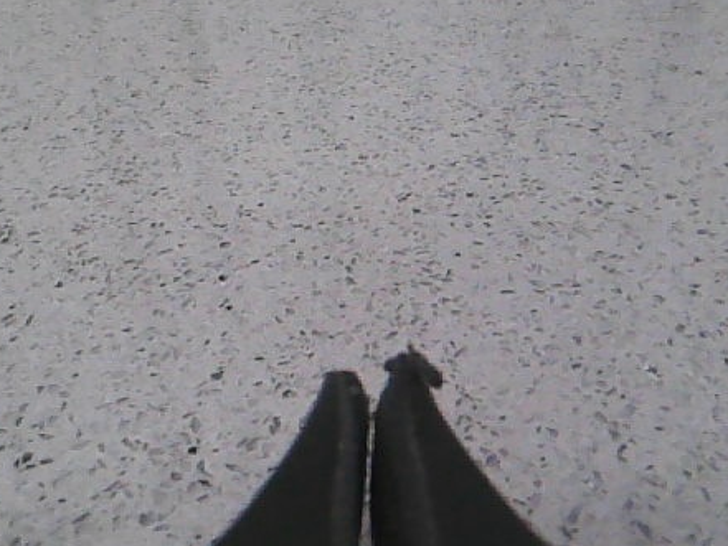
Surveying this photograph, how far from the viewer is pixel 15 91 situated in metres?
0.292

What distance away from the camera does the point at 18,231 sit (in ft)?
0.740

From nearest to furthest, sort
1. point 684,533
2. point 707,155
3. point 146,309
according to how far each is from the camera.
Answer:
point 684,533, point 146,309, point 707,155

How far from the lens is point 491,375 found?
17.8 cm

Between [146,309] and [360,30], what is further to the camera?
[360,30]

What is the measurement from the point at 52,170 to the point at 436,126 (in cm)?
12.1

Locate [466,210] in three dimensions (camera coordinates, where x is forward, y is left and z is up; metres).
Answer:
(0.225, -0.028, 0.017)

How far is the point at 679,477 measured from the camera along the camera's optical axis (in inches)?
6.17

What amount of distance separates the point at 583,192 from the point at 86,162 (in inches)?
5.93

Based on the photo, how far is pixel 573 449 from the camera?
0.534 feet

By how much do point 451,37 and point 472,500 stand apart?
262mm

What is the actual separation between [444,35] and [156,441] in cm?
21.1

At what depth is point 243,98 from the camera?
28.2 centimetres

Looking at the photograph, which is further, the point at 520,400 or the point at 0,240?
the point at 0,240

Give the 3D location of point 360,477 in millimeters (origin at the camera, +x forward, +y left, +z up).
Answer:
(89, 0, -21)

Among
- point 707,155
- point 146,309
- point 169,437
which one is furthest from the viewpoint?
point 707,155

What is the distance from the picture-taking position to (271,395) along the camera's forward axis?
0.176m

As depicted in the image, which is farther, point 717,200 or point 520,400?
point 717,200

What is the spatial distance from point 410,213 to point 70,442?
0.104 m

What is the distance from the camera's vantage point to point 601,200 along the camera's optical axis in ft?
0.741

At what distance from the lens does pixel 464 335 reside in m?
0.187

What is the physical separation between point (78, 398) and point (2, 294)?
0.147ft

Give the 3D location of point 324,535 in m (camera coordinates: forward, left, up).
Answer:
(0.076, 0.004, -0.023)
